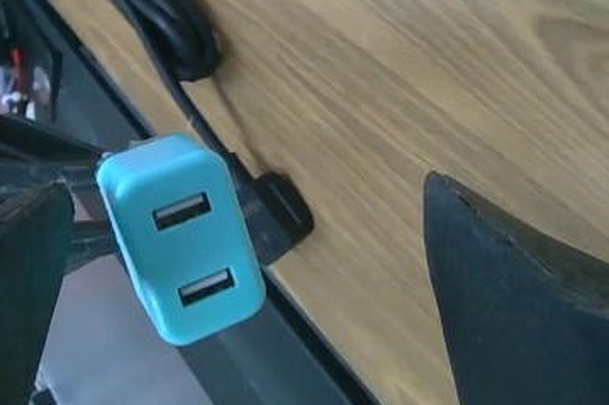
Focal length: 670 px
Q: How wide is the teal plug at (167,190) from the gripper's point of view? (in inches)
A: 1.1 in
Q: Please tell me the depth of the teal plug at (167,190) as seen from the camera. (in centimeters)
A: 15.3 cm
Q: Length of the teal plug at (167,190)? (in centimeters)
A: 4.9 cm
